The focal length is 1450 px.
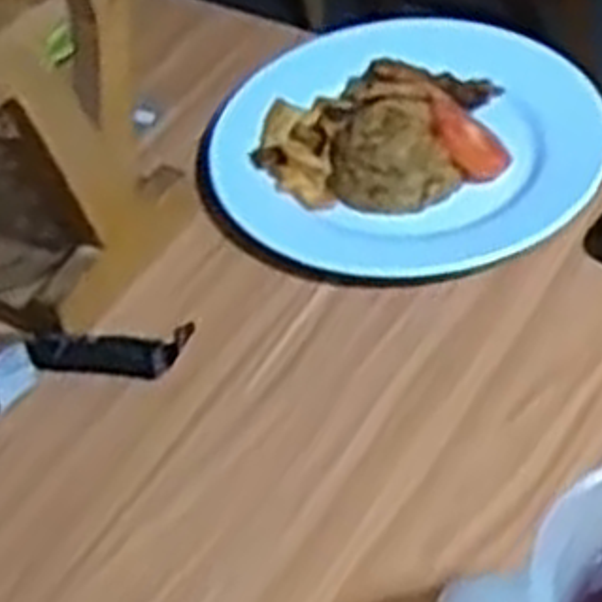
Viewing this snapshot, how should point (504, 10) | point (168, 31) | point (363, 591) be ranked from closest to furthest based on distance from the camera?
point (363, 591)
point (168, 31)
point (504, 10)

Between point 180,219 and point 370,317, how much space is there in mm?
142

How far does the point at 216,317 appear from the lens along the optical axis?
2.853ft

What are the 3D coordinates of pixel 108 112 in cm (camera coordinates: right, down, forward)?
(-10.8, -10.6, 81.9)

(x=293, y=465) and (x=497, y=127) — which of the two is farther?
(x=497, y=127)

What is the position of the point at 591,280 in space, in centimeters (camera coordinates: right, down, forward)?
(17.3, -1.2, 85.6)

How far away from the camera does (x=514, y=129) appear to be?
3.109 ft

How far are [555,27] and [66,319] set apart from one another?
1.879 m

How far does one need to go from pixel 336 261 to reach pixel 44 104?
0.713ft

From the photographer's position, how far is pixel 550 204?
2.943 ft

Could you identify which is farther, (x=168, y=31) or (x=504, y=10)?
(x=504, y=10)

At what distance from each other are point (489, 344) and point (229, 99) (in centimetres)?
27.9

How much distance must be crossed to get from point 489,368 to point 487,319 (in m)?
0.039

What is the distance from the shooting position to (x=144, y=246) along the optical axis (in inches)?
35.03

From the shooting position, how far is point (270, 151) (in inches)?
37.04

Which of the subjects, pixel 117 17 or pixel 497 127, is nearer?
pixel 117 17

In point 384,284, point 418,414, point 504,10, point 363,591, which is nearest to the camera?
point 363,591

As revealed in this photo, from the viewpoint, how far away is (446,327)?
0.845 m

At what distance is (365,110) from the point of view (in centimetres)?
93.0

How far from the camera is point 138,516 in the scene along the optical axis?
772 mm

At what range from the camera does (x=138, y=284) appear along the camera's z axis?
2.920ft

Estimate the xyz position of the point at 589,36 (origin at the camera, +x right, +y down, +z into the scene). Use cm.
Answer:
(52.1, -47.5, 256.6)

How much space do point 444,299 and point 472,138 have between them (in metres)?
0.118
